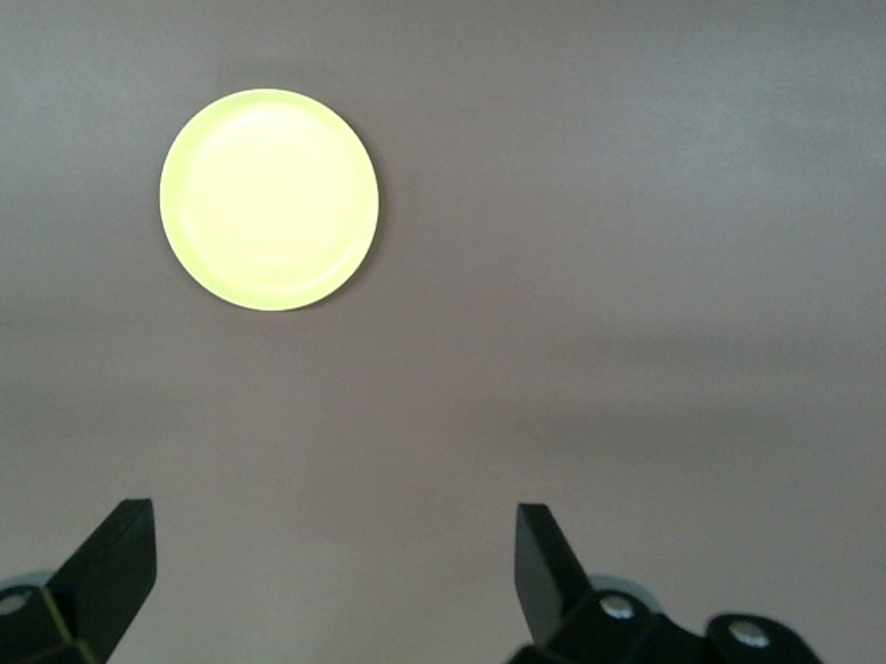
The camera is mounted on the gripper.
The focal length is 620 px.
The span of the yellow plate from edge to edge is 0.185m.
